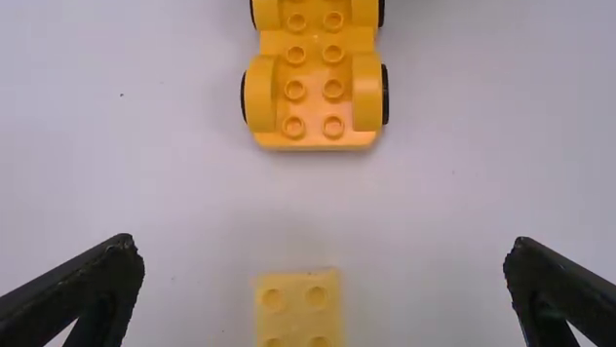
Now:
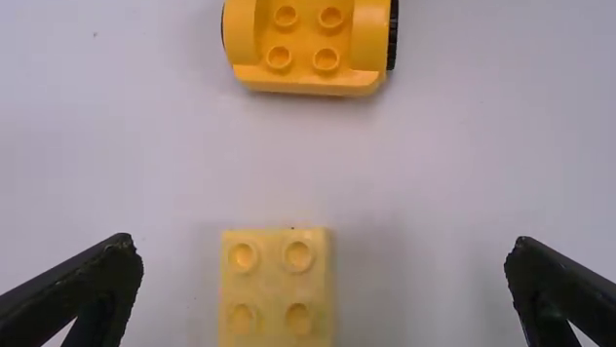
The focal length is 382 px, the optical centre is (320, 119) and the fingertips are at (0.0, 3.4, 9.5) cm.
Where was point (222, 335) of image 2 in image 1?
out of view
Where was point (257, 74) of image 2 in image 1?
[276, 140]
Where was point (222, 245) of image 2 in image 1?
[255, 291]
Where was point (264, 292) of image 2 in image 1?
[291, 328]
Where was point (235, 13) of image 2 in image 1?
[254, 90]
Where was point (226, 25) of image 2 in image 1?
[247, 99]
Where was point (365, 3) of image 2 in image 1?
[361, 75]
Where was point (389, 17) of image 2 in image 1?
[382, 85]
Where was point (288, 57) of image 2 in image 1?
[300, 125]
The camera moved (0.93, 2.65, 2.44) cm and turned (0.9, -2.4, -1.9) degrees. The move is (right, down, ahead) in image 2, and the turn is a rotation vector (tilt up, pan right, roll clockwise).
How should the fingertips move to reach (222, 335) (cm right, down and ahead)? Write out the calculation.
Match in image 1: out of view, so can't triangulate
Depth ~ 10.9 cm
Right of the camera = (x - centre x) * depth / focal length = (222 - 320) * 10.9 / 382 = -2.8 cm
Down from the camera = (y - centre y) * depth / focal length = (335 - 119) * 10.9 / 382 = 6.2 cm
From the fingertips = (right, down, depth) - fingertips = (-2.8, 6.2, 10.9) - (0.0, 3.4, 9.5) = (-2.8, 2.8, 1.4) cm
Between the fingers? no
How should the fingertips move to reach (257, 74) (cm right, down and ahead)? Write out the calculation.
Match in image 1: (276, 140)
Lens distortion: small
Without the rotation = (276, 140) rotated by (-0.9, 2.4, 1.9) degrees = (291, 145)
Parallax in y = 145 - 74 = 71 px
Pixels from centre = 145 - 119 = 26 px
Depth = (focal length * move down - pixels from centre * move ahead) / parallax = (382 * 2.65 - 26 * 2.44) / 71 = (1012.3 - 63.44) / 71 = 948.86 / 71 = 13.4 cm
Right of the camera = (x - centre x) * depth / focal length = (257 - 320) * 13.4 / 382 = -2.2 cm
Down from the camera = (y - centre y) * depth / focal length = (74 - 119) * 13.4 / 382 = -1.6 cm
From the fingertips = (right, down, depth) - fingertips = (-2.2, -1.6, 13.4) - (0.0, 3.4, 9.5) = (-2.2, -5.0, 3.9) cm
Between the fingers? no
